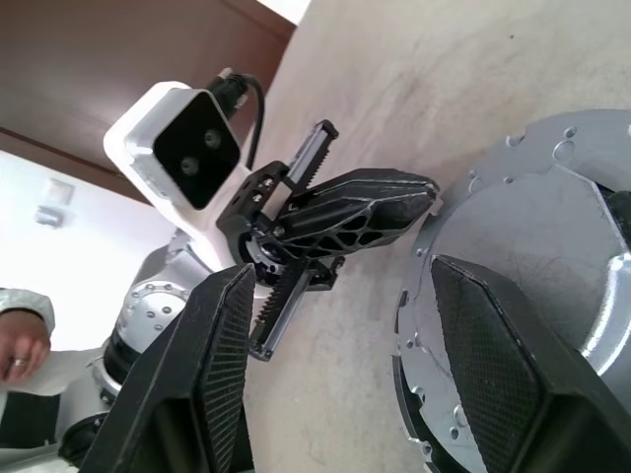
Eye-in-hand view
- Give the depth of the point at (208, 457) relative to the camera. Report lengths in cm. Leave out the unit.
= 6.4
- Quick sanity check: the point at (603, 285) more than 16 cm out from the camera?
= No
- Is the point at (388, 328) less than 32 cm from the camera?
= Yes
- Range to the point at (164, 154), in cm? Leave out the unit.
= 15.2
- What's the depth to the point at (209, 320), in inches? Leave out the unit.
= 2.7
